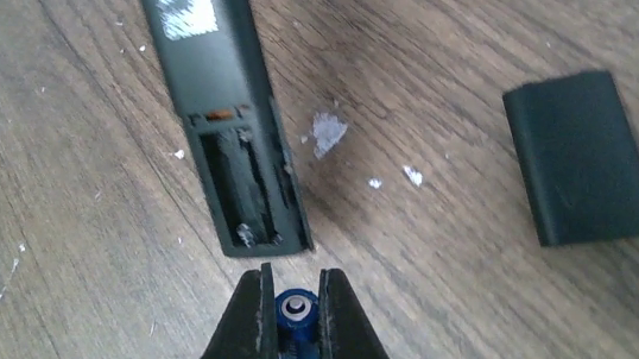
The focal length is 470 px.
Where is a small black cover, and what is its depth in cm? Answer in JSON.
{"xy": [586, 177], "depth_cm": 16.3}
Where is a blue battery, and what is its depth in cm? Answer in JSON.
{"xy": [295, 306], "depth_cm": 9.3}
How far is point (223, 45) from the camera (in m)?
0.150
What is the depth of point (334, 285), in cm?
8.2
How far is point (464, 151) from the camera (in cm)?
18.9
